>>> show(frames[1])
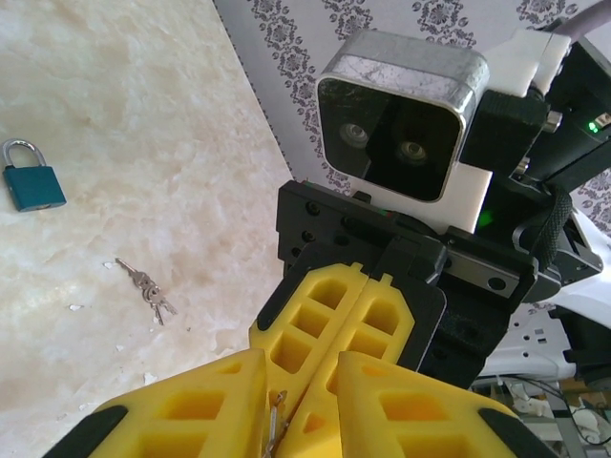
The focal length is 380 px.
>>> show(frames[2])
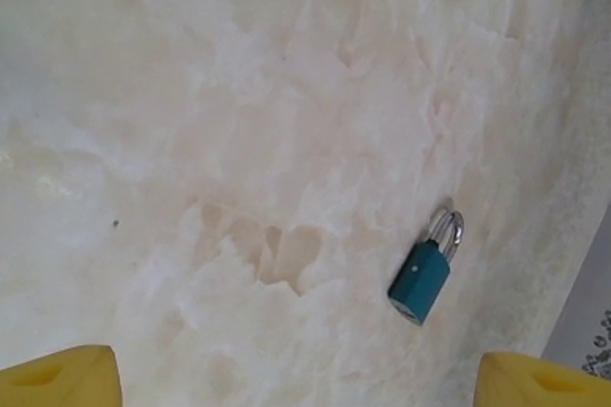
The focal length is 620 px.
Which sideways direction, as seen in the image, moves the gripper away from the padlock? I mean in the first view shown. right
